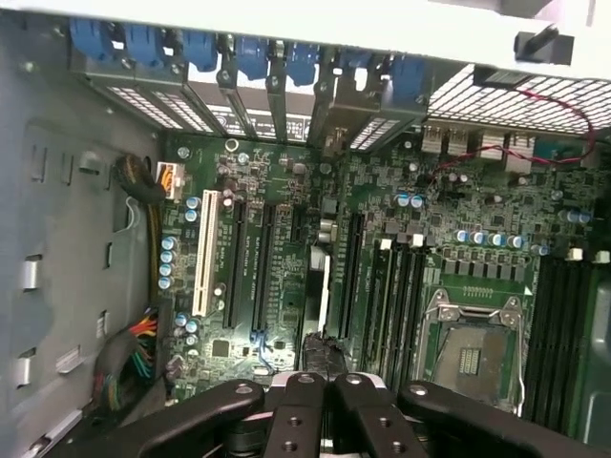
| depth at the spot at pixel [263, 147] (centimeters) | 26 |
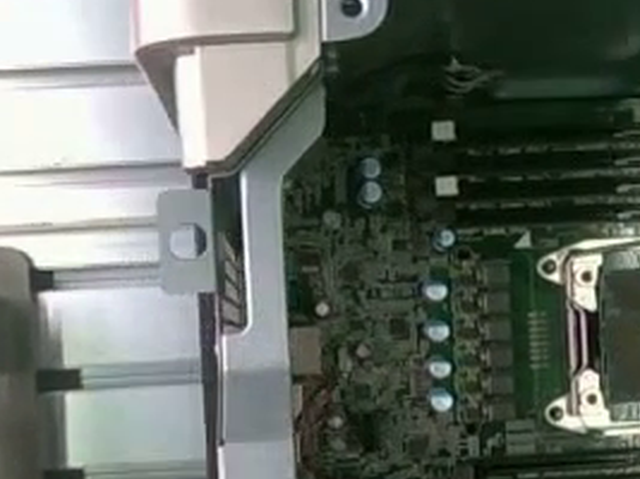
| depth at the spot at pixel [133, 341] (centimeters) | 38 |
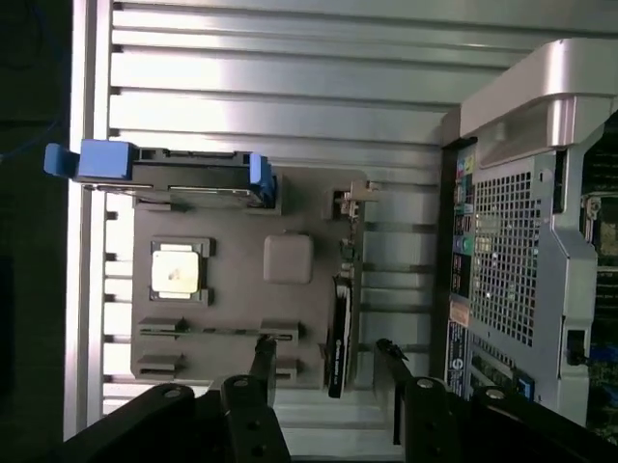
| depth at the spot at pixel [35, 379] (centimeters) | 126 |
